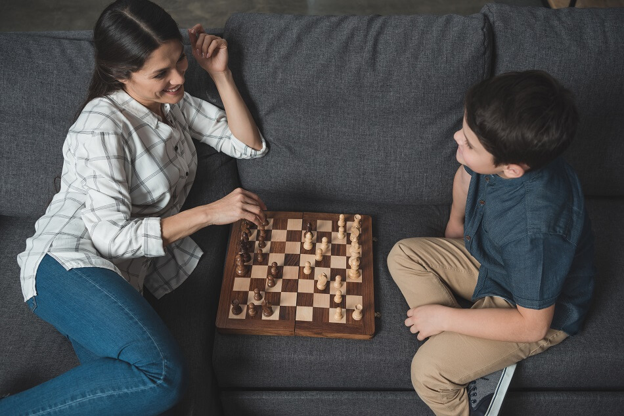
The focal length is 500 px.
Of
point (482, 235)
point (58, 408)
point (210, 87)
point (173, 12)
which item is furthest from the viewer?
point (173, 12)

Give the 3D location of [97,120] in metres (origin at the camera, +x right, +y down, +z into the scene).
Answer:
(-0.63, -0.26, 1.47)

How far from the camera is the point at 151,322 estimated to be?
141cm

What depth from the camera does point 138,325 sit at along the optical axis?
1387 mm

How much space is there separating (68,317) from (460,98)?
1444 mm

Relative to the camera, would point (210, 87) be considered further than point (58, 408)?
Yes

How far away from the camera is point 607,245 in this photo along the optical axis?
5.94 ft

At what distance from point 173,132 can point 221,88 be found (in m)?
0.24

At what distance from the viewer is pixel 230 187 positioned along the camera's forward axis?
1.97 meters

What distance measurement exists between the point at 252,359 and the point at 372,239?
0.62 metres

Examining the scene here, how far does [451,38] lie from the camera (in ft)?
5.66

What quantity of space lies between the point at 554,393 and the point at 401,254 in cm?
66

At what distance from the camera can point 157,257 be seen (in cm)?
170

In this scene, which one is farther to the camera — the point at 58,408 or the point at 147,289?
the point at 147,289

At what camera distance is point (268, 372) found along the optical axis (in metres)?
1.56

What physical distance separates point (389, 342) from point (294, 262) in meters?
0.41

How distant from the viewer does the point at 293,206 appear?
1.95 metres

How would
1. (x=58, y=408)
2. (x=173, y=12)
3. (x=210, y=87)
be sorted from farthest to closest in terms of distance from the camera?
(x=173, y=12) → (x=210, y=87) → (x=58, y=408)

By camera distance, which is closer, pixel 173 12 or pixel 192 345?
pixel 192 345

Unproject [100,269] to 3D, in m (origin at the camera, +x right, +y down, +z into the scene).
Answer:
(-0.62, 0.18, 1.46)

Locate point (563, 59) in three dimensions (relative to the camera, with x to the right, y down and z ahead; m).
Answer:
(0.86, -0.51, 1.72)

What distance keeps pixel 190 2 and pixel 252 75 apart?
252 cm

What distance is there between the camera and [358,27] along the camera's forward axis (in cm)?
176
